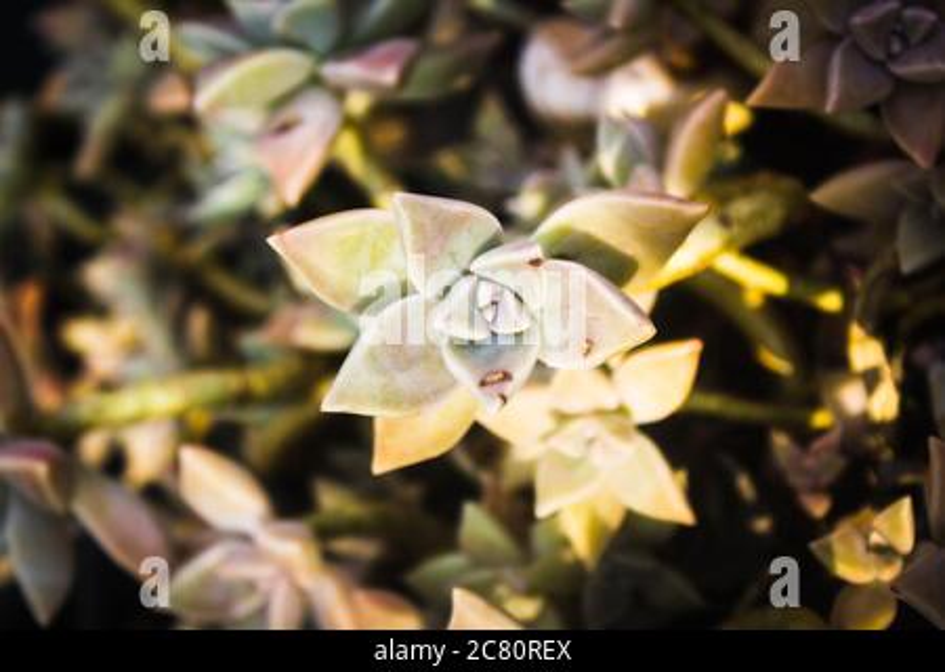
Query: I need the width of the fleshy leaf at (620, 234).
Result: 1.6 cm
Query: the plant stem at (181, 395) how wide
Result: 0.8 cm
Query: Can you tell how far the graptopetalum rosette at (475, 301) is from the camera?
Result: 34.3 cm
Query: How far away does the plant stem at (181, 395) sit from the point where this was shot?
Result: 41.7 cm
